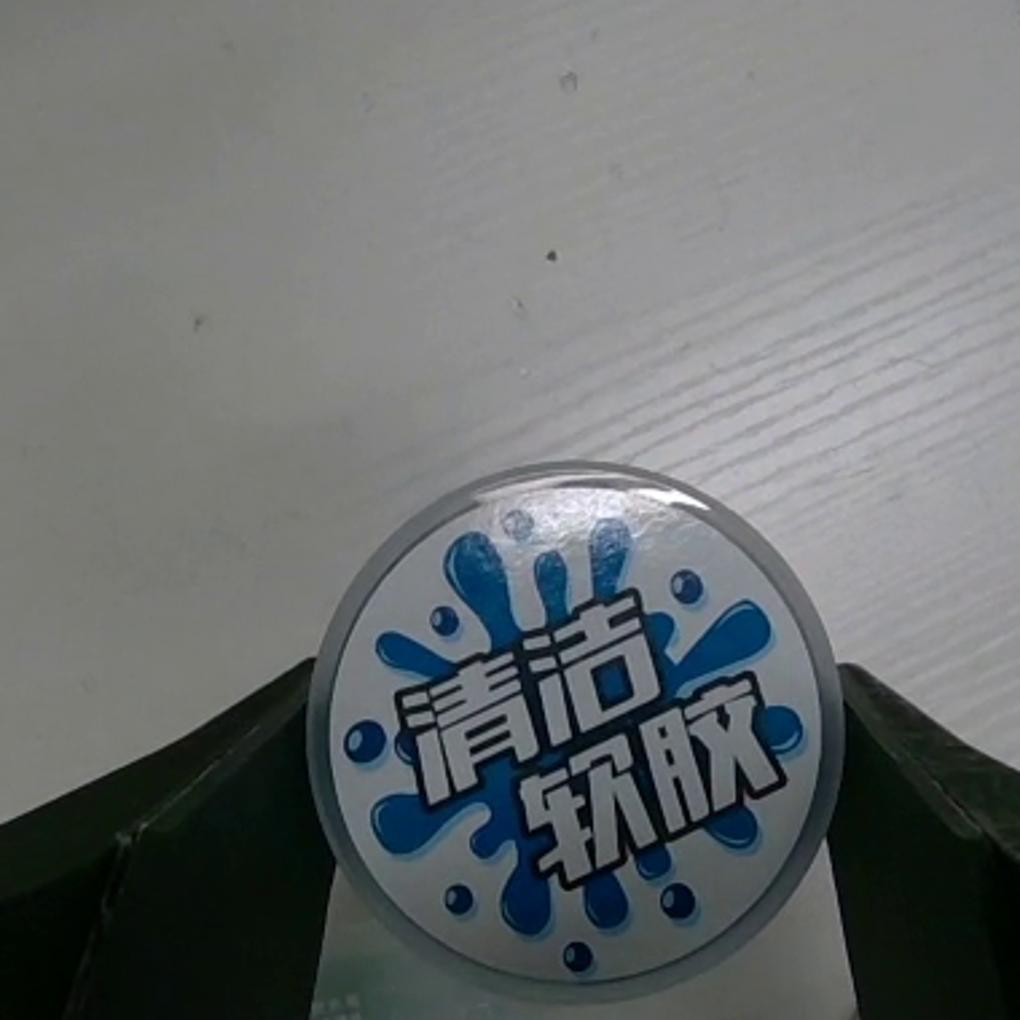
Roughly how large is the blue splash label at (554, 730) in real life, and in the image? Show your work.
Physical size: about 6.0 cm
Edge pixels: (312, 730), (825, 730)
Size in the image = 825 - 312 = 513 px
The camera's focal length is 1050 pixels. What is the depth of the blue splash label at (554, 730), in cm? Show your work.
Depth = focal length * physical size / size in the image = 1050 * 6.0 / 513 = 12.3 cm
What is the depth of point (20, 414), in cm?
19.9
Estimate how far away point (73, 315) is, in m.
0.20
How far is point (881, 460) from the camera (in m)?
0.20
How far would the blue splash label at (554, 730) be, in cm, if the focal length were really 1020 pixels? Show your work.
Depth = focal length * physical size / size in the image = 1020 * 6.0 / 513 = 11.9 cm
